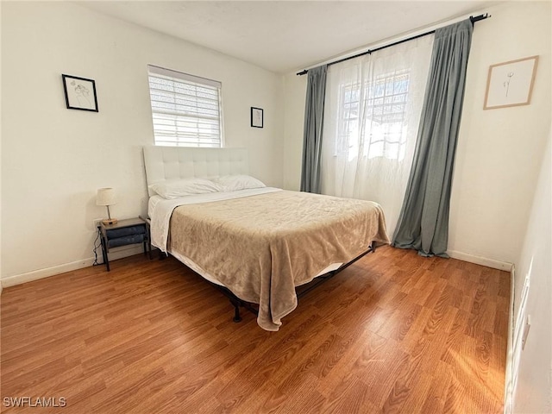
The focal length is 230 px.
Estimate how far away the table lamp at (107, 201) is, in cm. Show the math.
Endpoints: (104, 187), (107, 224)
Real size ≈ 39.5 cm
Size in the image = √((107 - 104)² + (224 - 187)²) = 37 px
Distance = focal length × real size / size in the image = 230 × 39.5 / 37 = 245.5 cm
